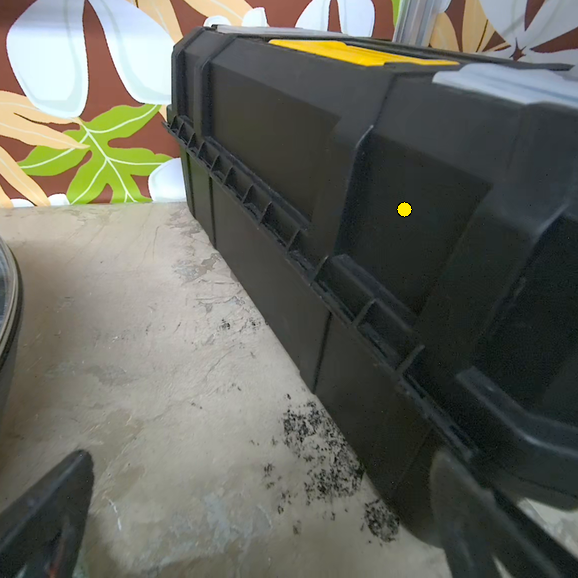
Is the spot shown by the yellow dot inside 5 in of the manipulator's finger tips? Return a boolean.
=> true
